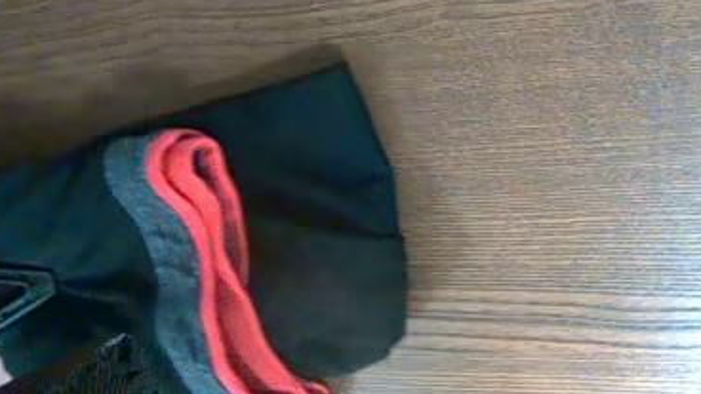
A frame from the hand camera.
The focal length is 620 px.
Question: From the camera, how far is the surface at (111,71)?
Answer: about 348 millimetres

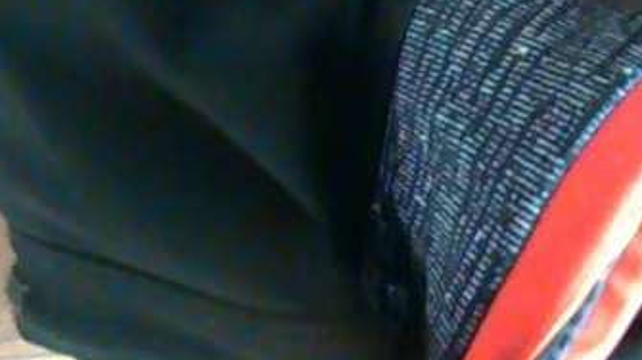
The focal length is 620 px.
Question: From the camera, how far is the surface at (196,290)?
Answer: about 231 millimetres

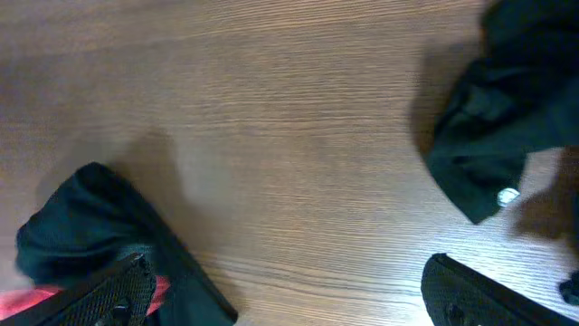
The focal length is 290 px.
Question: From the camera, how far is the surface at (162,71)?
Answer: about 323 millimetres

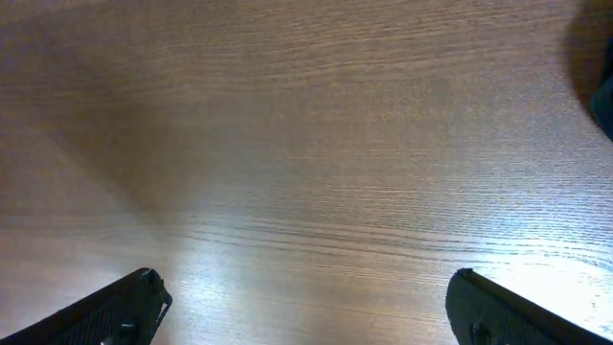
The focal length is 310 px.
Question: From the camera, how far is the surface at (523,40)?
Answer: about 229 millimetres

